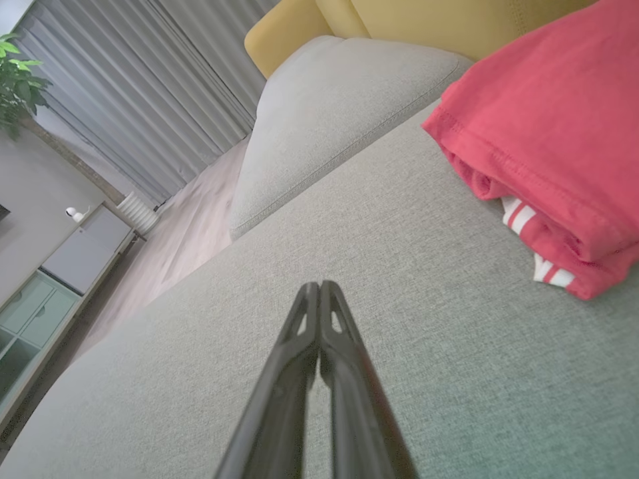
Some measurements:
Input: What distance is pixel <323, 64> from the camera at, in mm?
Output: 1174
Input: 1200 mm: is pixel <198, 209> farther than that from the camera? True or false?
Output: true
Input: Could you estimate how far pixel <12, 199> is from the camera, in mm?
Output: 2498
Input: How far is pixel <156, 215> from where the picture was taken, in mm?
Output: 3445
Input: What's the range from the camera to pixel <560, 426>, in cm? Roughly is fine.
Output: 12
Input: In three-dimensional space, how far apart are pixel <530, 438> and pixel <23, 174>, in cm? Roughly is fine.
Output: 368
